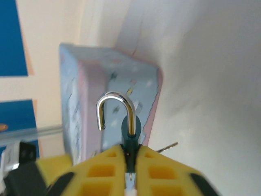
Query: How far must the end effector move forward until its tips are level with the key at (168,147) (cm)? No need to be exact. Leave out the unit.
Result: 5
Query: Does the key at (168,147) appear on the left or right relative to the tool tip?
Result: right
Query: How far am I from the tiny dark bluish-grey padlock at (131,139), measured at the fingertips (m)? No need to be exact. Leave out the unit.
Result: 0.02
